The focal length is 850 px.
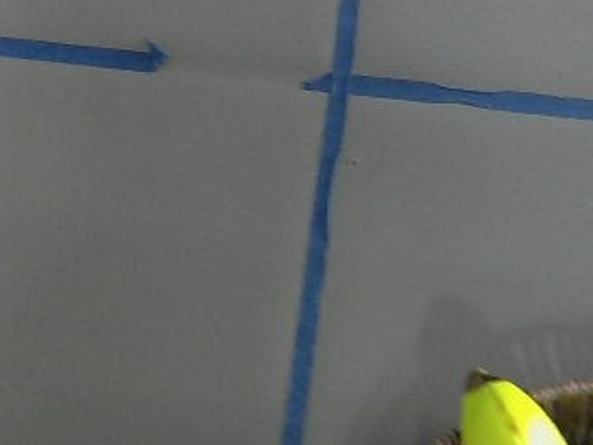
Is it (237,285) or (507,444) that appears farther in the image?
(237,285)

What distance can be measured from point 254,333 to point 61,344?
9.2cm

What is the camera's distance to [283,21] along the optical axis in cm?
41.1

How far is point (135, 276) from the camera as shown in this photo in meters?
0.410

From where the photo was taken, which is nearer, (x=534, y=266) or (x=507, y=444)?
(x=507, y=444)

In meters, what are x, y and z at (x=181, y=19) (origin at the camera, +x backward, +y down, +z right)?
(-0.411, -0.100, -0.056)

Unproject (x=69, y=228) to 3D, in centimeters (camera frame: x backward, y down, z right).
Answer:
(-41.0, 0.3, -11.0)

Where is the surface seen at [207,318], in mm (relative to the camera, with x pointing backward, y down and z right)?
(-410, 45, -42)

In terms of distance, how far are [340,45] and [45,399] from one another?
0.221m

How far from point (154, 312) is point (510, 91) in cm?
20.0

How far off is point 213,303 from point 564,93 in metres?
0.195

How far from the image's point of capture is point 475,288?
1.344 feet

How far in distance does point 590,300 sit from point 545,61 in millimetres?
113

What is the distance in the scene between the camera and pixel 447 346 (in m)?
0.409

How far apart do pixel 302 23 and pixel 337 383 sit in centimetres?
17.2

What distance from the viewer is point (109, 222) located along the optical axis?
410 millimetres

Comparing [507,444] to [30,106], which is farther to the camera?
[30,106]

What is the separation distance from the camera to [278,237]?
0.410 metres

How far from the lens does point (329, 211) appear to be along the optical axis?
0.410m

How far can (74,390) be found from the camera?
1.343 ft

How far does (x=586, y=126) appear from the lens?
411 mm
